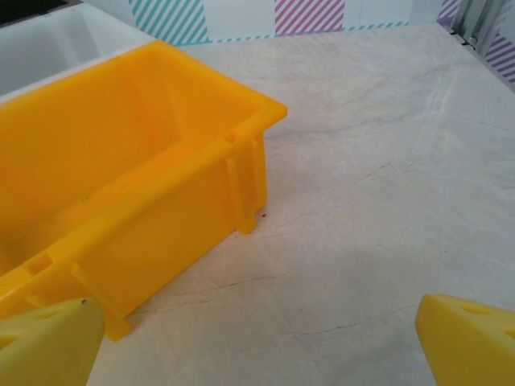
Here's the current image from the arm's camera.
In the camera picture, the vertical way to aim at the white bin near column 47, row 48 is up.
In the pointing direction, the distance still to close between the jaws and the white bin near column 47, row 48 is 228 millimetres.
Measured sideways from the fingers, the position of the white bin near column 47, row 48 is 180 millimetres left.
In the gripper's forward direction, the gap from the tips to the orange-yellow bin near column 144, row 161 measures 165 millimetres.
